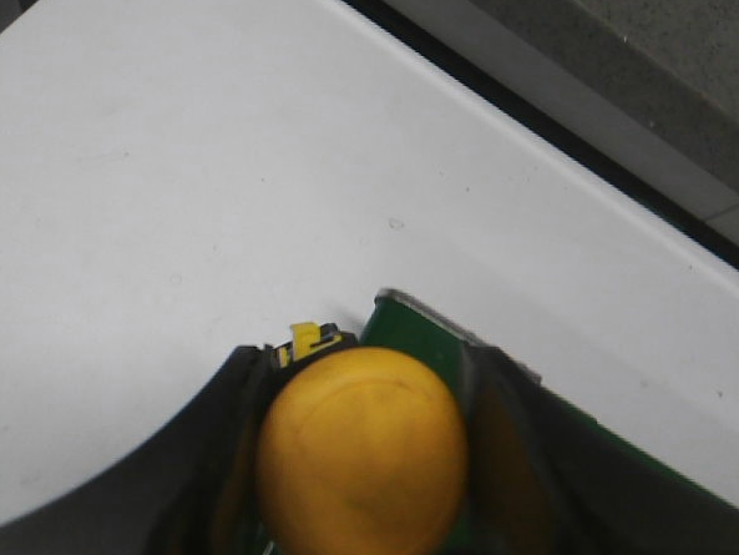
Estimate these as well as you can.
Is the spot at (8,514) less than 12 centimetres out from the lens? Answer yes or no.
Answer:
no
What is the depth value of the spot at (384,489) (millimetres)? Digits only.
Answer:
100
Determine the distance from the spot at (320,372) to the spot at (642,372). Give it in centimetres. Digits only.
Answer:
32.3
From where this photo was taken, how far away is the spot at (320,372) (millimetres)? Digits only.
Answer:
108
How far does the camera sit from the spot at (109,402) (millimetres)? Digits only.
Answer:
283
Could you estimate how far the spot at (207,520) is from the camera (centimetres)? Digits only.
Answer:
7.8
